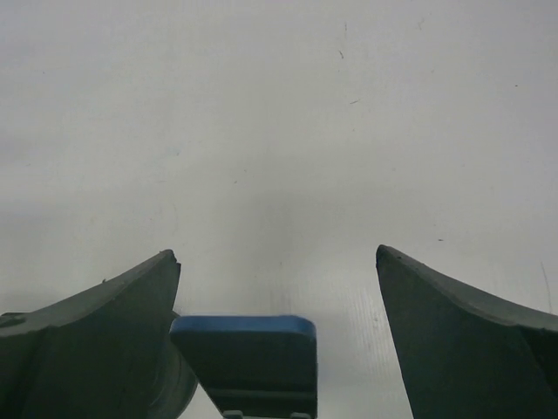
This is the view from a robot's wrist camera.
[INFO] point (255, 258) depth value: 0.33 m
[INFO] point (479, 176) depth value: 0.34 m
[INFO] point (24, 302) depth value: 0.34 m
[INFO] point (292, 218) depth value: 0.34 m
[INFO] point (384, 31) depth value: 0.40 m
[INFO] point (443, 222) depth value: 0.33 m
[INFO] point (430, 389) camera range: 0.10 m
